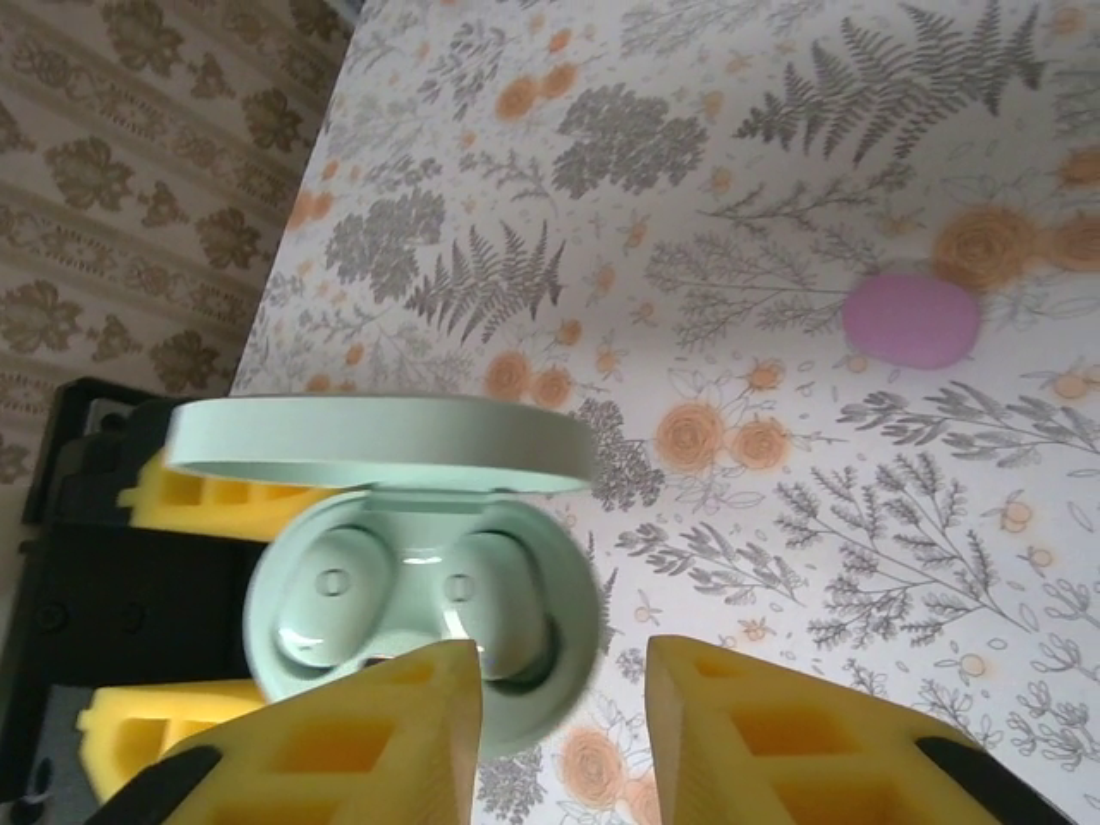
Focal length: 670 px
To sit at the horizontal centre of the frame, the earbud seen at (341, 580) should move right.
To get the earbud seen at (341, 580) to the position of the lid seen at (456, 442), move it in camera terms 2.1 cm to the right, 2.2 cm up and 2.6 cm back.
